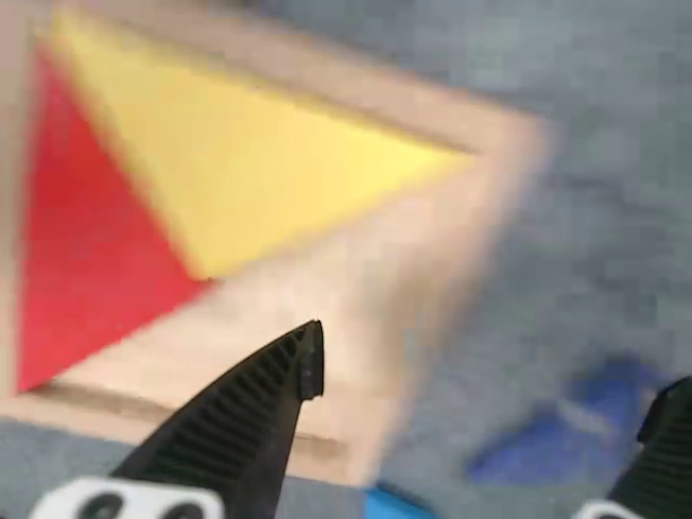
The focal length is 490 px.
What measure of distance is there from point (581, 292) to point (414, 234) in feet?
0.176

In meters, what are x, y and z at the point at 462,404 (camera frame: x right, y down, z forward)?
(0.040, 0.049, 0.160)

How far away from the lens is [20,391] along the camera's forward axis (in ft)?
0.477

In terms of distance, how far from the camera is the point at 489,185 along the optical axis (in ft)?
0.399

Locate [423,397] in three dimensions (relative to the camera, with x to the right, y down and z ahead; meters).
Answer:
(0.027, 0.046, 0.159)

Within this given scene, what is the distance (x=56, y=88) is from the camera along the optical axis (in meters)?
0.112

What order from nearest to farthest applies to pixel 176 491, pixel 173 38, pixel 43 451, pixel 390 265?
pixel 176 491 < pixel 173 38 < pixel 390 265 < pixel 43 451

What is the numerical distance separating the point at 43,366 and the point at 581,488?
181 millimetres

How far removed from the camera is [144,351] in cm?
15.1

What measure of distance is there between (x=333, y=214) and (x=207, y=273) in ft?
0.125

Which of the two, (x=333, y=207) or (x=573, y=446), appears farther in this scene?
(x=573, y=446)

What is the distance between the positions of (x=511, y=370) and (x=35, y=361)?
0.142m

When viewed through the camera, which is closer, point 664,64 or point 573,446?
point 664,64

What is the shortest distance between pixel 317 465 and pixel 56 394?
84 millimetres

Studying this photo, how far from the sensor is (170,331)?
0.148 m

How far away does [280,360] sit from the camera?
111mm

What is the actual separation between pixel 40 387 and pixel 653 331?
18.6cm

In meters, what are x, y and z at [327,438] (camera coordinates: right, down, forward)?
(-0.004, 0.060, 0.160)

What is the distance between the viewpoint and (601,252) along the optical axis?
137 millimetres

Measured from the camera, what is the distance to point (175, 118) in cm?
11.4

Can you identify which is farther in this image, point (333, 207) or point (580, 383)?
point (580, 383)

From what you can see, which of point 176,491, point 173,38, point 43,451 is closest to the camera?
point 176,491

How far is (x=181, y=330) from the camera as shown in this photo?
5.80 inches
